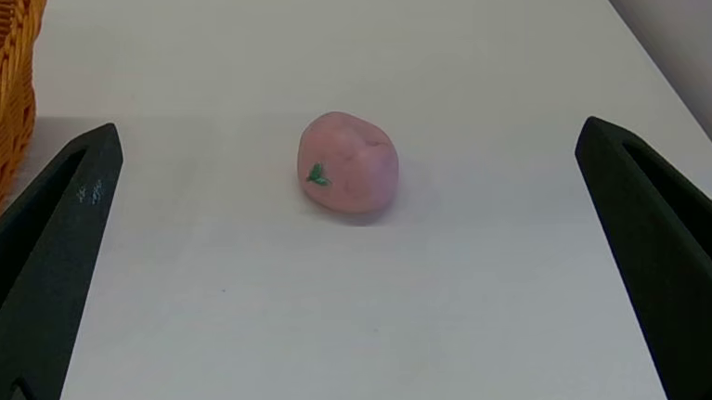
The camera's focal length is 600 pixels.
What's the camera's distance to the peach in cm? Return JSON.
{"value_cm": 31.6}
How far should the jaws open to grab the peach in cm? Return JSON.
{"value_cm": 5.6}
